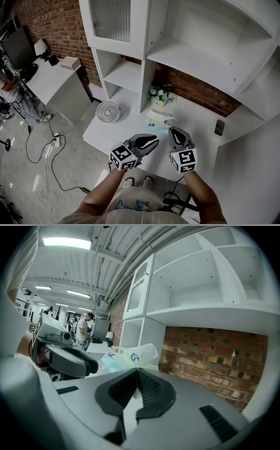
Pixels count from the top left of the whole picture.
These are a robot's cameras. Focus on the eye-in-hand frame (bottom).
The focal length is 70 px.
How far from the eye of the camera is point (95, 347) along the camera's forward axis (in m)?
1.251

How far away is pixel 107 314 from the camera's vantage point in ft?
9.909

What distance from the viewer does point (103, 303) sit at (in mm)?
3177

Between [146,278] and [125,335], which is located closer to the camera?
[146,278]

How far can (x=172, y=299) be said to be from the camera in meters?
0.479

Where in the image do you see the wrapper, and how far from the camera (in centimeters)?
(130, 356), 13.0 centimeters

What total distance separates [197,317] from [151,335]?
0.861 ft

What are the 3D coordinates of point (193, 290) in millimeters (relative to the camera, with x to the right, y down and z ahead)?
(387, -329, 340)

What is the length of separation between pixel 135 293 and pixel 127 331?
347mm

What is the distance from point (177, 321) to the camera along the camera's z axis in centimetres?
33.0

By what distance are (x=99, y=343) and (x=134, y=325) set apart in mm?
1597

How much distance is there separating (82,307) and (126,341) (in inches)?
188.95

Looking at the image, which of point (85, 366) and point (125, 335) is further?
point (125, 335)

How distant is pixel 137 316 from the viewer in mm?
398

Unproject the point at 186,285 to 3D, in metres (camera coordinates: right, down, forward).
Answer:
(0.351, -0.379, 0.362)

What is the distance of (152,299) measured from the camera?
0.376 metres

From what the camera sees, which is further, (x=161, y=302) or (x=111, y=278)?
(x=111, y=278)

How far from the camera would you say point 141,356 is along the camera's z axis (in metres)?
0.127
